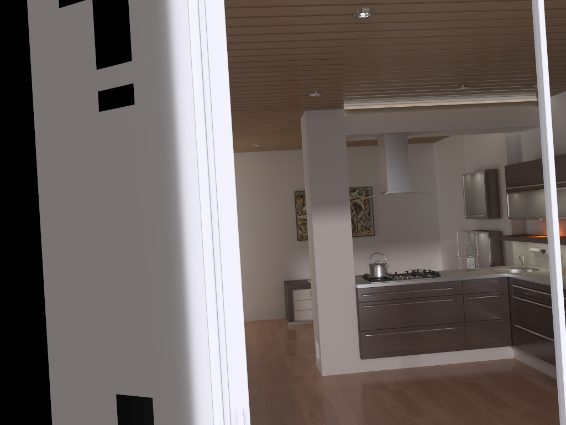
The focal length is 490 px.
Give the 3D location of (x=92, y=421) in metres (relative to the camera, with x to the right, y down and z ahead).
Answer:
(-0.56, 0.61, 1.44)

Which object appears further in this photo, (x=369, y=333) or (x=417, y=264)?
(x=417, y=264)

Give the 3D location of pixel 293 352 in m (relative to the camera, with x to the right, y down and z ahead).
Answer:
(0.12, 1.68, 5.88)

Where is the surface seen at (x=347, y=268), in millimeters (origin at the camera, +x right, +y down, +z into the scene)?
(664, 573, 5010)

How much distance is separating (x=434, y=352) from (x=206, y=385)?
405cm

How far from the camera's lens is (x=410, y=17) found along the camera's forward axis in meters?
2.73

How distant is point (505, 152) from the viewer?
18.8ft

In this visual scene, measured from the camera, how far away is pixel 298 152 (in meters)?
7.94

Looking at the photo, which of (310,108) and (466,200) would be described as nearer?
(310,108)

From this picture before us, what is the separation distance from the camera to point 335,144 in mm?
5017

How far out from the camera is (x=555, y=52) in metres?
3.56

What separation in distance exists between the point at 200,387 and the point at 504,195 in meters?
5.24

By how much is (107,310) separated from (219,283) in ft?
1.10

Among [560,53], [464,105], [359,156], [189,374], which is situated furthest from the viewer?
[359,156]

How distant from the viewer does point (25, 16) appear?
1437mm

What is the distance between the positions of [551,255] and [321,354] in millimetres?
3631

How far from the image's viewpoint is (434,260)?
8125mm

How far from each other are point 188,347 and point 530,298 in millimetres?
4203

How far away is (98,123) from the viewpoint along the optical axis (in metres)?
1.45

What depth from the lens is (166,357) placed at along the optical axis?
1.46 m

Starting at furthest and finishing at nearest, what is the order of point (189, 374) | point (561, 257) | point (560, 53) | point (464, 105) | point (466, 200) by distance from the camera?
point (466, 200) → point (464, 105) → point (561, 257) → point (560, 53) → point (189, 374)

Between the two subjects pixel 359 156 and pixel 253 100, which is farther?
pixel 359 156

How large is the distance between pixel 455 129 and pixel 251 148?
10.8 ft
